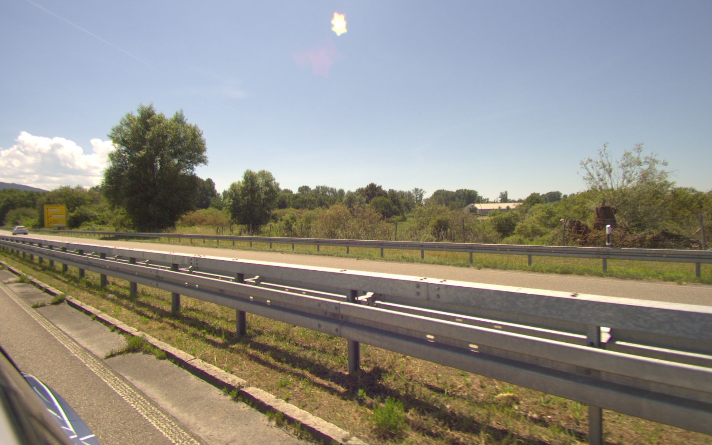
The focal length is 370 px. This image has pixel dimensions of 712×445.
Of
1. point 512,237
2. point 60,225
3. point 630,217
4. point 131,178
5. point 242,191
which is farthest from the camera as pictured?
point 60,225

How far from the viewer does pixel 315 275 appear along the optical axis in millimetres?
11063

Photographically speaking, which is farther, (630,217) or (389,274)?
(630,217)

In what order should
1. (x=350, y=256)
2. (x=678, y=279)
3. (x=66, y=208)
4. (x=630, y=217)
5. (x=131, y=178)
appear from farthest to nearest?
(x=66, y=208) → (x=131, y=178) → (x=630, y=217) → (x=350, y=256) → (x=678, y=279)

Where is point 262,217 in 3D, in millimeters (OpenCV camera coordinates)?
(-14556, -593, 61109)

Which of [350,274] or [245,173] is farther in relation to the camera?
[245,173]

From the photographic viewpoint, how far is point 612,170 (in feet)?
65.0

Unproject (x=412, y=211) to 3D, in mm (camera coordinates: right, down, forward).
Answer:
(4938, -760, 29592)

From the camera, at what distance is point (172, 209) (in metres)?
41.3

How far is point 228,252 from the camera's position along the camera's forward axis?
22671 mm

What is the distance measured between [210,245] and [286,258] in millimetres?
13445

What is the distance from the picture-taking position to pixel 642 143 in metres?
19.5

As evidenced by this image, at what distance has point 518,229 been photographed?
27.6 metres

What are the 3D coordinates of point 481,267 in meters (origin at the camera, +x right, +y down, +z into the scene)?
(4.26, 1.47, 12.05)

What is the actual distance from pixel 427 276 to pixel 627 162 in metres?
16.5

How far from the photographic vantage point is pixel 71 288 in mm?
8798

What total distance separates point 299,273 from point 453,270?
4940mm

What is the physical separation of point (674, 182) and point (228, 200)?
54661mm

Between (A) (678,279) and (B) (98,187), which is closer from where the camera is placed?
(A) (678,279)

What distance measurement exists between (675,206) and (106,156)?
57.3 m

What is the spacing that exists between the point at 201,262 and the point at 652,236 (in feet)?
68.7

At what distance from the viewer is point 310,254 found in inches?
710

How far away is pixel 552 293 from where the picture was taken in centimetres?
780
